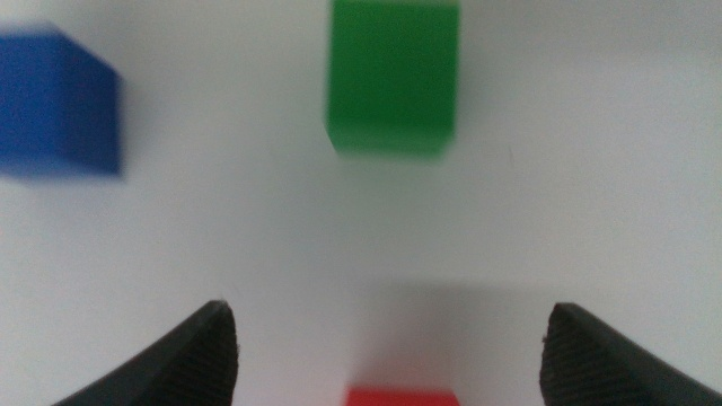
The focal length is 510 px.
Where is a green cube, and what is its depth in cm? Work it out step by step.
Position in the image: (393, 78)
Opposite edges: (328, 74), (457, 80)
Size in pixels = sqrt((457 - 328)**2 + (80 - 74)**2) = 129 px
True size ~ 4.9 cm
Distance from the camera = focal length * true size / size in pixels = 510 * 4.9 / 129 = 19.4 cm
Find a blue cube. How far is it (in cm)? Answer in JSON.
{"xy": [56, 104], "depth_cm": 19.6}
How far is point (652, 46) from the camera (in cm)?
24.7
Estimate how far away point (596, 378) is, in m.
0.095
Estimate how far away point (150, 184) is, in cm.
24.6
